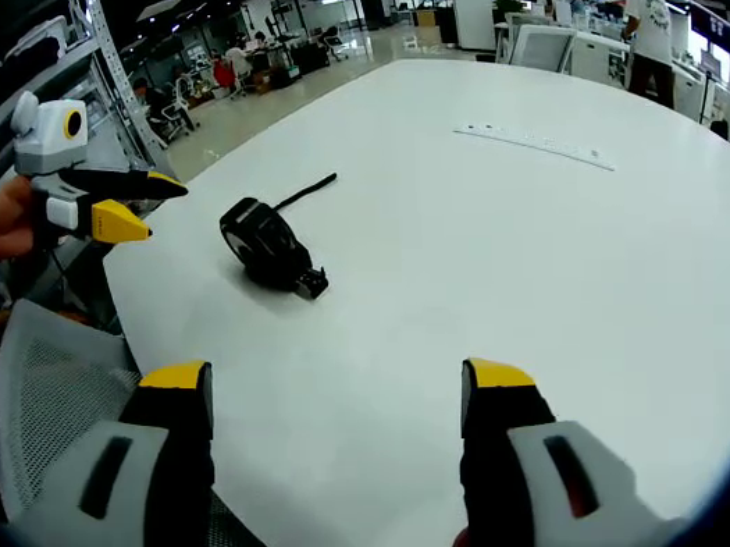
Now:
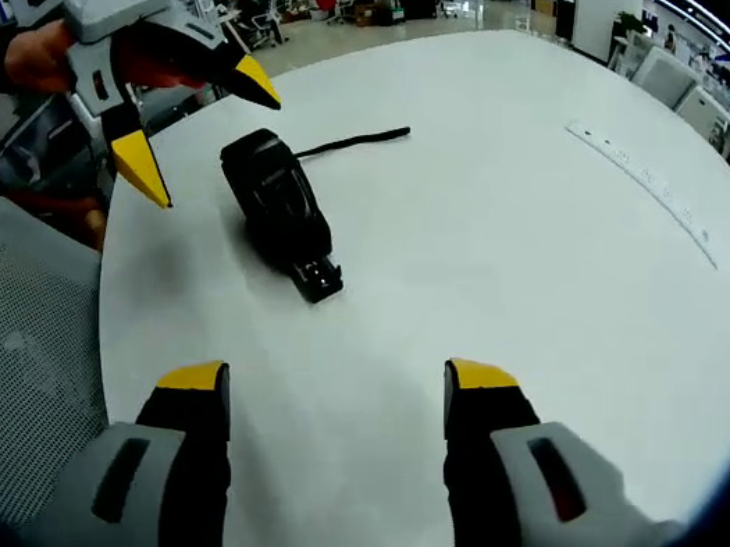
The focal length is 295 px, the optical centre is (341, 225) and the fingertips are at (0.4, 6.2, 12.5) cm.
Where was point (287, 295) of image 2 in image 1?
[294, 303]
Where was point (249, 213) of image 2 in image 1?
[248, 261]
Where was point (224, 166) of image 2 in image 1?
[225, 229]
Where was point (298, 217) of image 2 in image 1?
[287, 248]
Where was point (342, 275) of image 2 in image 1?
[326, 275]
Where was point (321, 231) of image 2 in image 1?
[303, 254]
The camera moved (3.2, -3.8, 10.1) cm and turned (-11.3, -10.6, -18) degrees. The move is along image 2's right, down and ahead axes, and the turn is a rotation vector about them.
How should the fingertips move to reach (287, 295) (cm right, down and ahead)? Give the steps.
Same point in image 1: (294, 303)
Lens distortion: small
With the camera's turn undone = (294, 303) rotated by (11.3, 10.6, 18) degrees = (337, 234)
Disparity in y = 234 - 295 = -61 px
Pixels from centre = 234 - 225 = 9 px
Depth = (focal length * move down - pixels from centre * move ahead) / disparity = (295 * (-3.8) - 9 * 10.1) / (-61) = (-1121 - 90.9) / (-61) = -1211.9 / (-61) = 19.9 cm
Right of the camera: about -3.7 cm
Down from the camera: about 4.9 cm
Offset = (right, down, depth) - fingertips = (-3.7, 4.9, 19.9) - (0.4, 6.2, 12.5) = (-4.1, -1.3, 7.4) cm
Between the fingers? no
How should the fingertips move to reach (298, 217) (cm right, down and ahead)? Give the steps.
Same point in image 1: (287, 248)
Lens distortion: small
With the camera's turn undone = (287, 248) rotated by (11.3, 10.6, 18) degrees = (346, 181)
Disparity in x = 346 - 298 = 48 px
Pixels from centre = 346 - 341 = 5 px
Depth = (focal length * move right - pixels from centre * move ahead) / disparity = (295 * 3.2 - 5 * 10.1) / 48 = (944 - 50.5) / 48 = 893.5 / 48 = 18.6 cm
Right of the camera = (x - centre x) * depth / focal length = (298 - 341) * 18.6 / 295 = -2.7 cm
Down from the camera = (y - centre y) * depth / focal length = (217 - 225) * 18.6 / 295 = -0.5 cm
Offset = (right, down, depth) - fingertips = (-2.7, -0.5, 18.6) - (0.4, 6.2, 12.5) = (-3.1, -6.7, 6.1) cm
Between the fingers? no
